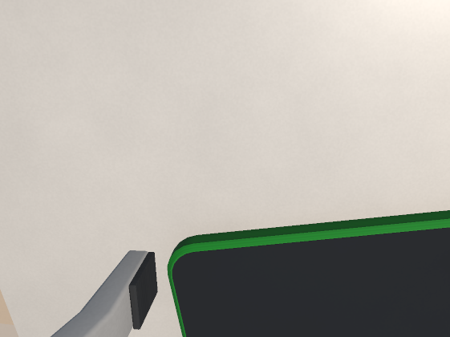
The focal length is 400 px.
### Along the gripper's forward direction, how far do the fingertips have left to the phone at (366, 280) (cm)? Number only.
1

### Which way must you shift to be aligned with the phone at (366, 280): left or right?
right

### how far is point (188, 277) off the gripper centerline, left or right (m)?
0.04 to the left

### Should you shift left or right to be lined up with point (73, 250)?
left

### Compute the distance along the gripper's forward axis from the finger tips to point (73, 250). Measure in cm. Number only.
2

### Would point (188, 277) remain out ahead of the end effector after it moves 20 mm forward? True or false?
false

